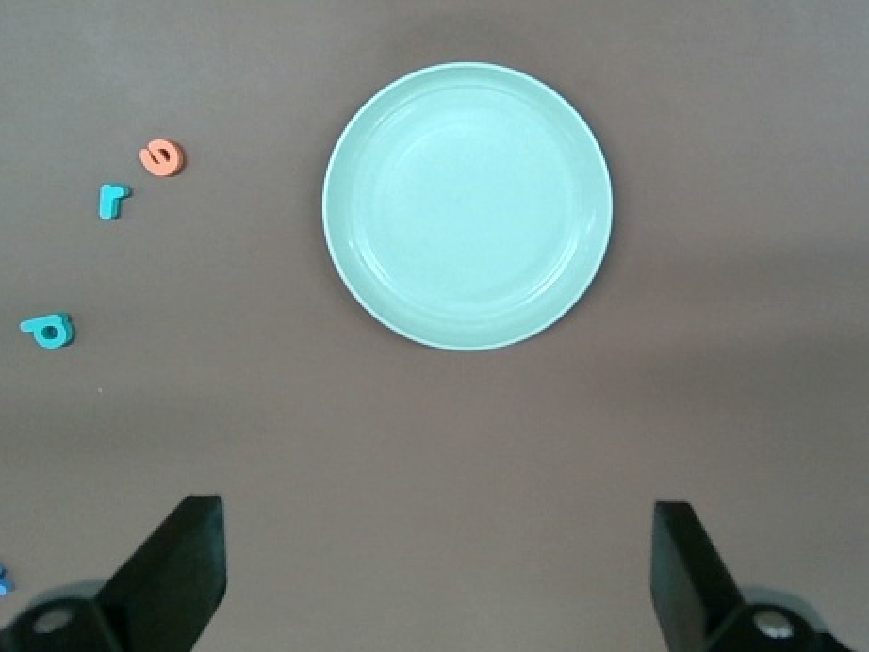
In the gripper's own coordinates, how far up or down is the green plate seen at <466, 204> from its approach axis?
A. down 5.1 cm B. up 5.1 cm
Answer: B
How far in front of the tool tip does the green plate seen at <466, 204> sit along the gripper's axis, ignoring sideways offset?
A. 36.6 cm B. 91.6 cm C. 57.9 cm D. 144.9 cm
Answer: A
